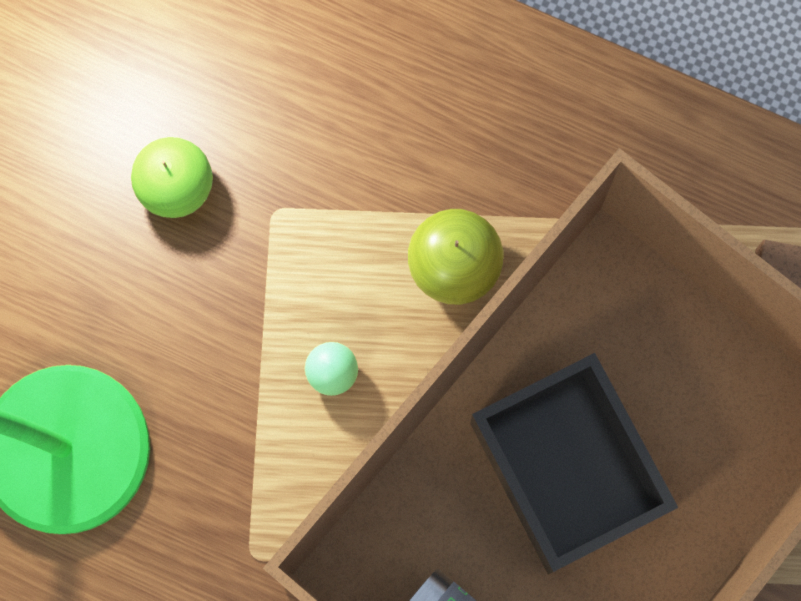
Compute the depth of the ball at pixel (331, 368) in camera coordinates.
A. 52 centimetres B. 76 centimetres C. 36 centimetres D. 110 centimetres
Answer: D
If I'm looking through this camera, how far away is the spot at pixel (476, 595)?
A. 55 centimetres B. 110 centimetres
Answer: B
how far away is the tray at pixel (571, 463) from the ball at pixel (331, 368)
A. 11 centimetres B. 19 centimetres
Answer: B
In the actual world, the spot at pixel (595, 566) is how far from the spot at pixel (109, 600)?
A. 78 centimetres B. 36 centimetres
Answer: B
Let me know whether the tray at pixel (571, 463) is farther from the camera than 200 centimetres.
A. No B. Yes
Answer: A
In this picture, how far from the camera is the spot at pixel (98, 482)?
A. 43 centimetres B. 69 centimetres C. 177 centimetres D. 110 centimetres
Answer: D
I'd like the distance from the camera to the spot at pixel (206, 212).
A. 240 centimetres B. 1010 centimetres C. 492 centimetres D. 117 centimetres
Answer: D
